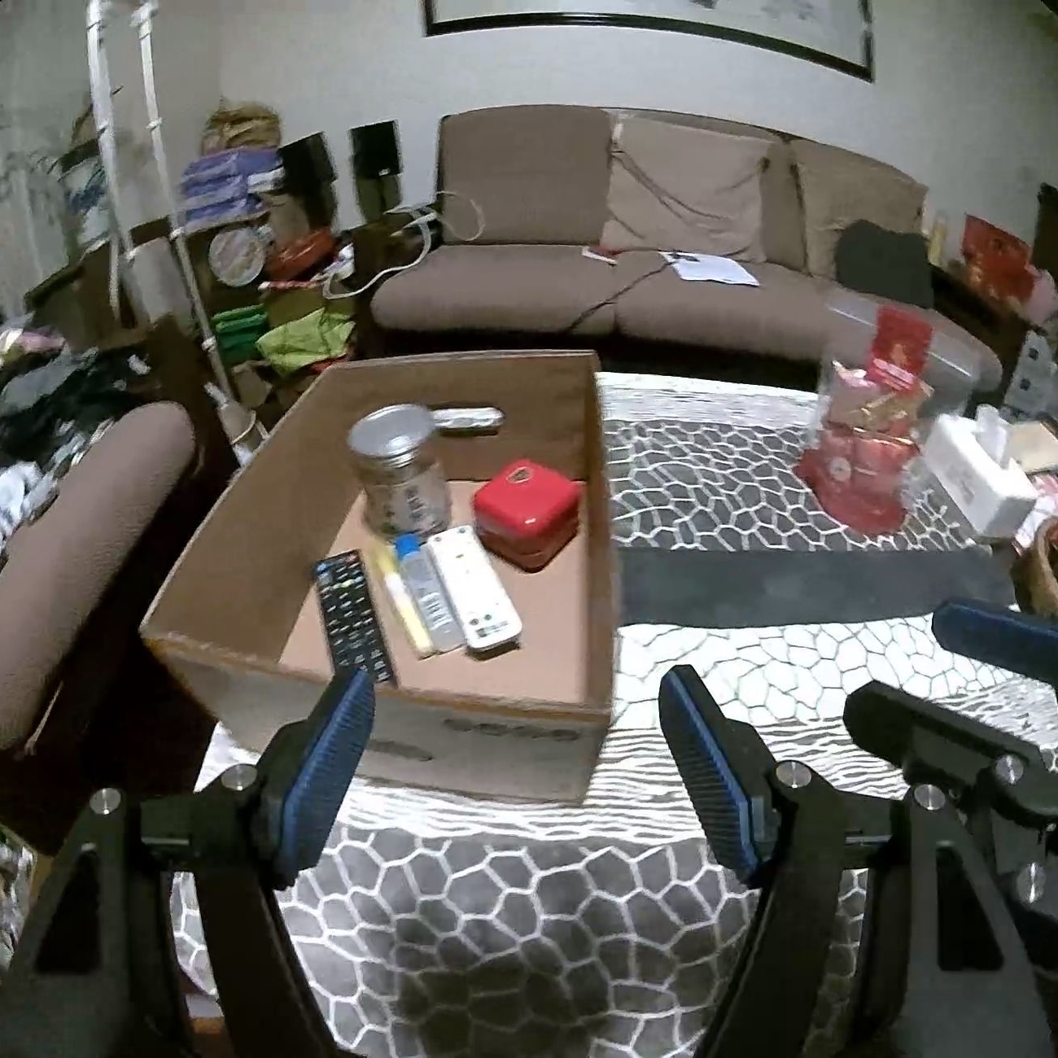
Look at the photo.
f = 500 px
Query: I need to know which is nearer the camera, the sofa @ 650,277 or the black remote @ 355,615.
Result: black remote
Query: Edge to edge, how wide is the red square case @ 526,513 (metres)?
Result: 0.084
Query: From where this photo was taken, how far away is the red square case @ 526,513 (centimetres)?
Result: 37.3
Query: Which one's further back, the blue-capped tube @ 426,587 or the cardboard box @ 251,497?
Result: blue-capped tube
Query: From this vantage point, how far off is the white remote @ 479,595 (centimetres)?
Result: 35.8
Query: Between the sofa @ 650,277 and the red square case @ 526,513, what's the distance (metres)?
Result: 0.947
